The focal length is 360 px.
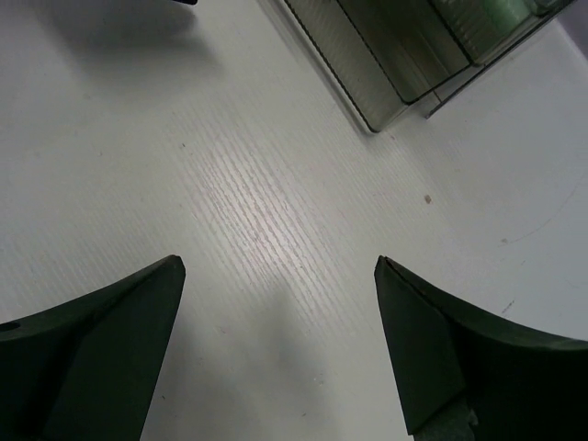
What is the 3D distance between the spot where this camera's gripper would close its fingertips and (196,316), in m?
0.11

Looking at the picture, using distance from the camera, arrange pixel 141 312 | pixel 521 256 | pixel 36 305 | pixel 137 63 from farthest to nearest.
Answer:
pixel 521 256, pixel 137 63, pixel 36 305, pixel 141 312

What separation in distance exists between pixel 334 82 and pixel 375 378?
0.731ft

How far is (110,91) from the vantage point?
0.805 ft

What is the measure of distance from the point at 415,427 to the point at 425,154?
22.8 centimetres

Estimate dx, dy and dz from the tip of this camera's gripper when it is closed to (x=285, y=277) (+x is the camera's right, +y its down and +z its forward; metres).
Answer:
(0.000, 0.019, 0.100)

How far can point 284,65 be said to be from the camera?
27.5 centimetres

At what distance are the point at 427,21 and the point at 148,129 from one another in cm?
20.8

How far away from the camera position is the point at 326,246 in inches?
10.19

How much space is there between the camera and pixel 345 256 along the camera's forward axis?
0.26 metres

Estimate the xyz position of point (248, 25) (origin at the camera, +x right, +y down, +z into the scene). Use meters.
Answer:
(-0.035, -0.154, 0.274)

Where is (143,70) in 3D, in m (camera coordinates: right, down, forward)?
(-0.107, -0.110, 0.252)

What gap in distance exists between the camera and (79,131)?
237 millimetres

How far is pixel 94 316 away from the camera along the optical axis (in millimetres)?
86

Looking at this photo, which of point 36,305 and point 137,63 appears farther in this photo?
point 137,63

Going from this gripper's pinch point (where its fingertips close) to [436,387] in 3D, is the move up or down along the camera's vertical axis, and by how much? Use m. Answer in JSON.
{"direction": "down", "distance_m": 0.024}

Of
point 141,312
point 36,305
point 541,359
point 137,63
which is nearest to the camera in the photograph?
point 541,359

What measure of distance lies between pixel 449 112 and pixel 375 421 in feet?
0.81

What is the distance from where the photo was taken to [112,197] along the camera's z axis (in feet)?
0.77

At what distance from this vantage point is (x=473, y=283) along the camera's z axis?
0.28m

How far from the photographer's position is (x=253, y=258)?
0.25m

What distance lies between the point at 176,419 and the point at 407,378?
0.17 m

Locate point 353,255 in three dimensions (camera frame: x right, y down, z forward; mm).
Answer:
(43, 22, 262)

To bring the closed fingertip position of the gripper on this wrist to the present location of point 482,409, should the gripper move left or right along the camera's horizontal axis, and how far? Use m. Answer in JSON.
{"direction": "right", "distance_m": 0.043}

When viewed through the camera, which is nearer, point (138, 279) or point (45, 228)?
point (138, 279)

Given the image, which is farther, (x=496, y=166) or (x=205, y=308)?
(x=496, y=166)

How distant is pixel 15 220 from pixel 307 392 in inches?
8.53
